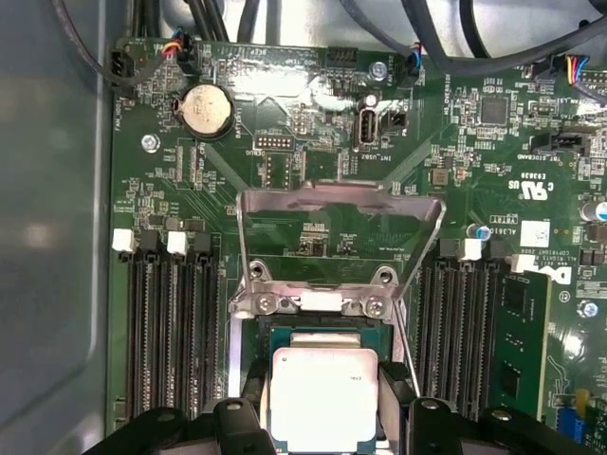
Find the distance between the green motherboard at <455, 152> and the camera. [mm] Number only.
165

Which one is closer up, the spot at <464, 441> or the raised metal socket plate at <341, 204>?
spot at <464, 441>

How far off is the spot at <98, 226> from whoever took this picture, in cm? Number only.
15.4

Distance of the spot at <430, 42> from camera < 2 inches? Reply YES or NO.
NO

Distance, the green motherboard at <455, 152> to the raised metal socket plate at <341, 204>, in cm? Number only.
5.5

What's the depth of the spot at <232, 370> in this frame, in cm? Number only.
16.3

